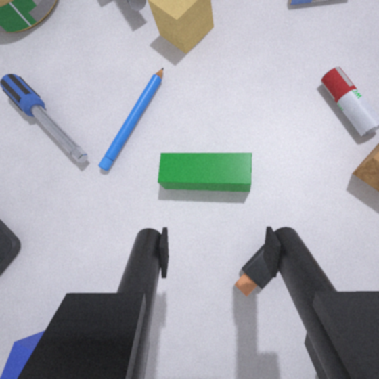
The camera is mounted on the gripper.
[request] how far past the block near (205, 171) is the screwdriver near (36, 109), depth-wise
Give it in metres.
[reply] 0.05m.
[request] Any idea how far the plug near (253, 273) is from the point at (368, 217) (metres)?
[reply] 0.08m.
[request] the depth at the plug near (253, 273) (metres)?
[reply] 0.16m.
